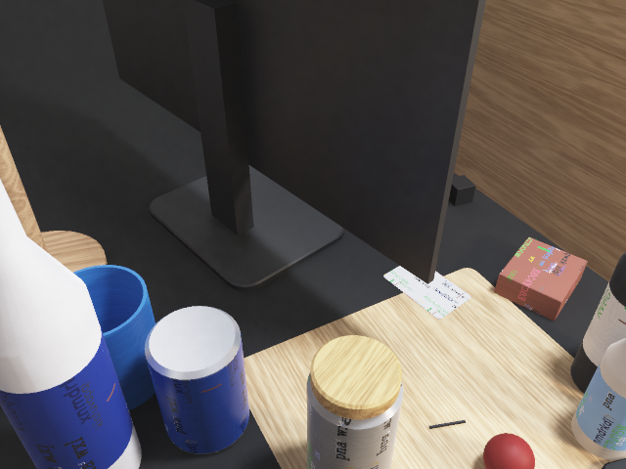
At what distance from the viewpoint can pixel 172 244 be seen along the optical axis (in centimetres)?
70.4

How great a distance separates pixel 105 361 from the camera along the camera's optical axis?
401mm

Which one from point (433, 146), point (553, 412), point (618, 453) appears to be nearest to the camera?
point (433, 146)

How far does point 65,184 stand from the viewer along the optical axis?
80.4 centimetres

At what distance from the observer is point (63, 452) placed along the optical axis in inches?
15.92

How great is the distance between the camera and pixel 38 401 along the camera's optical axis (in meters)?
0.366

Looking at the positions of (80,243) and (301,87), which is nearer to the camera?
(301,87)

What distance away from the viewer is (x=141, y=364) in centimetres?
50.4

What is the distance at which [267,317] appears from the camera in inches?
24.11

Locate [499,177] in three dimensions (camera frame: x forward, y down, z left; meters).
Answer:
(0.947, -0.094, -0.306)

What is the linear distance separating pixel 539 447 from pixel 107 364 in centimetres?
36.2

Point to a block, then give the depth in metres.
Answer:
(462,191), 0.753 metres

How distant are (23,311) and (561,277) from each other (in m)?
0.518

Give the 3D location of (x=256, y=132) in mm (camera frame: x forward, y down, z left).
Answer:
(618, -109, 60)

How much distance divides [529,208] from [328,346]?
0.618 m

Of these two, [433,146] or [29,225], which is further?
[29,225]

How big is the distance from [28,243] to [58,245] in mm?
368

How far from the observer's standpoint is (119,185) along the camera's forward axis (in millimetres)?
803

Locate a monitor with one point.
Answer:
(305, 122)
